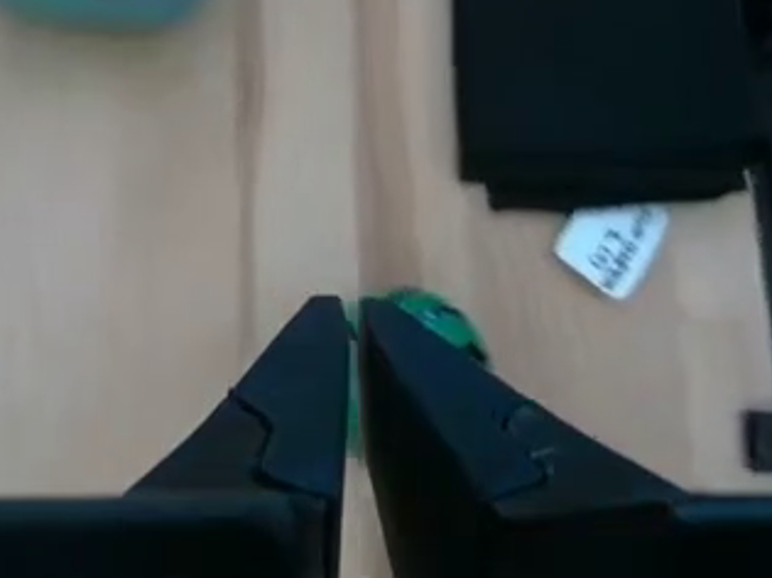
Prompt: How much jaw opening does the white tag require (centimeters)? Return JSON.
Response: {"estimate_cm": 3.8}

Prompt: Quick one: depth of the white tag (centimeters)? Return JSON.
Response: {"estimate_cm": 32.4}

